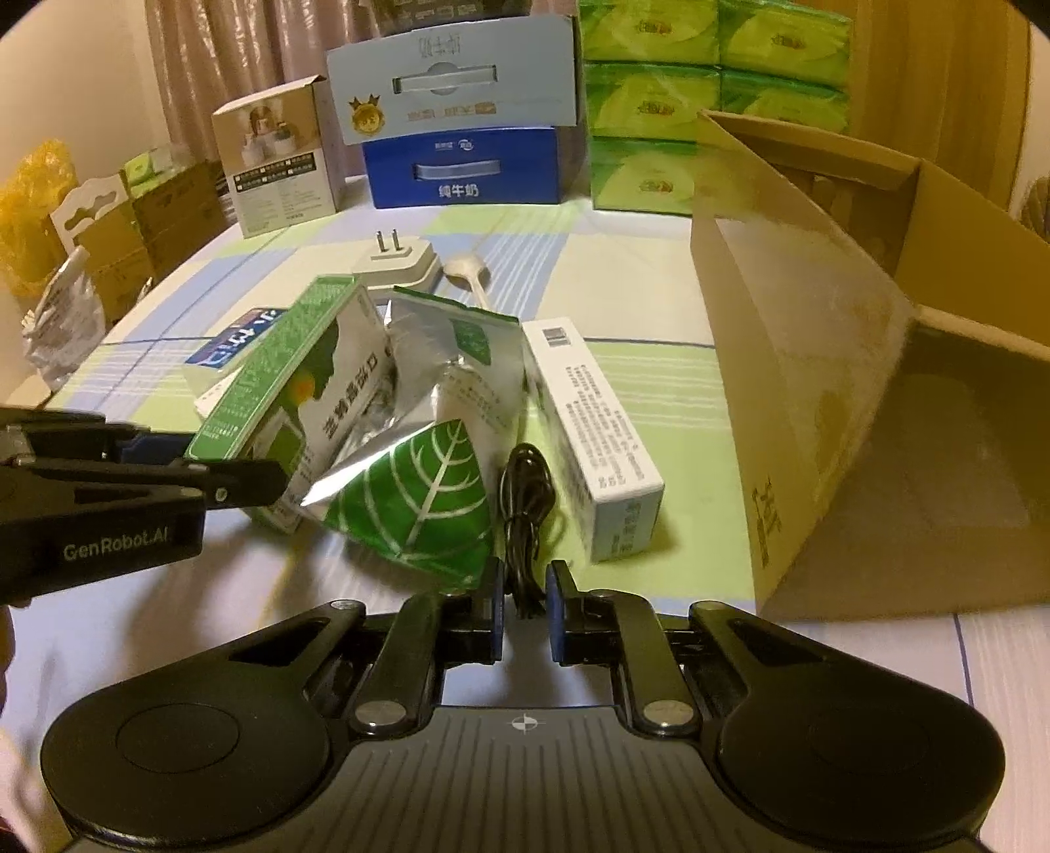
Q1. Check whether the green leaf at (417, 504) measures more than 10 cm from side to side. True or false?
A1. False

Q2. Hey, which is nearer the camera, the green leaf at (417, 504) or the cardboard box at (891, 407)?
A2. The cardboard box is in front.

